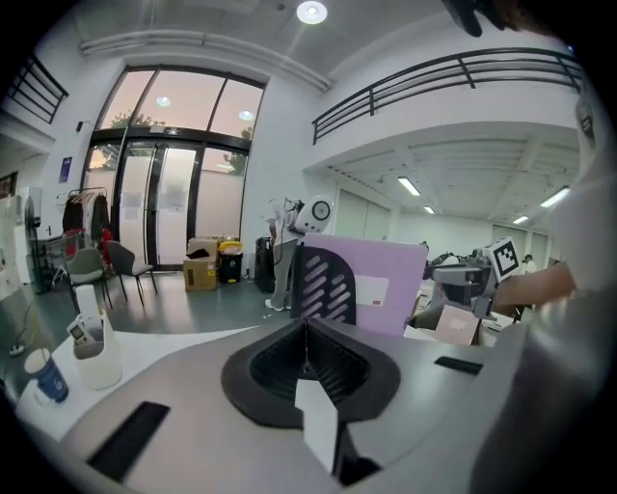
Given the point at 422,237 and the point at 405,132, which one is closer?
the point at 405,132

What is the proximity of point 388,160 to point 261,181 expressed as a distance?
2.56 meters

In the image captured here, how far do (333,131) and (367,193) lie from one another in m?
2.44

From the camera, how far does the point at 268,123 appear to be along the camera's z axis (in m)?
2.52

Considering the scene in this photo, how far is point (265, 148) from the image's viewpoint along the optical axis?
8.619ft

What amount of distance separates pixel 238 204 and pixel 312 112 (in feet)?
9.68

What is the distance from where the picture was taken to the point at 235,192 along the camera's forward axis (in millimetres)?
2696

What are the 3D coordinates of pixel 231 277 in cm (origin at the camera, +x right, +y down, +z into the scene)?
(-124.3, 54.3, 234.3)

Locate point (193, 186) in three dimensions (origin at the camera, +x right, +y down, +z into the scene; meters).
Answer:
(-2.055, -1.110, 2.218)

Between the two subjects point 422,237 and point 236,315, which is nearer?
point 236,315

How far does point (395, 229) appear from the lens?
5484 mm

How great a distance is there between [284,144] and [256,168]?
0.86 meters

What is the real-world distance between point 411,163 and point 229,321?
3648mm

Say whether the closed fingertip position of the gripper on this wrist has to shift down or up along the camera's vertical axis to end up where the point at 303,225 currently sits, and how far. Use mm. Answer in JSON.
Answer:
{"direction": "up", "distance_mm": 255}

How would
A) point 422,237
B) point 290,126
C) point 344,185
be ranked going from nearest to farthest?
1. point 290,126
2. point 344,185
3. point 422,237

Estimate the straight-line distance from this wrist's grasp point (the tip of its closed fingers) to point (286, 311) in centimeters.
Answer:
191.5

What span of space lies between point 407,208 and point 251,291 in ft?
20.47

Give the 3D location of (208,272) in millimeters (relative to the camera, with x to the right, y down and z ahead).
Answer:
(-1406, 393, 1918)

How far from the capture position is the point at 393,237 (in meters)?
5.53

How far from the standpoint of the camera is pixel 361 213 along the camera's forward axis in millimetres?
4482

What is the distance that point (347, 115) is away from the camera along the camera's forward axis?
2196 mm

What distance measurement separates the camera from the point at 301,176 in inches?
123.06

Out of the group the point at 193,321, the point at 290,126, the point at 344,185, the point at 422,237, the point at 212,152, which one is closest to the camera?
the point at 193,321

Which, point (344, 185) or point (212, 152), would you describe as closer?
point (212, 152)

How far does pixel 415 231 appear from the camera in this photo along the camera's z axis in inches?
190.39

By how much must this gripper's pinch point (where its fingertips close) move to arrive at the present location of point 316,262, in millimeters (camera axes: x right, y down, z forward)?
(13, -27, 119)

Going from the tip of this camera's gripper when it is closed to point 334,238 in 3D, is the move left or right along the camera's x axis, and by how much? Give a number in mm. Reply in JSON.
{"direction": "right", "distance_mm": 41}
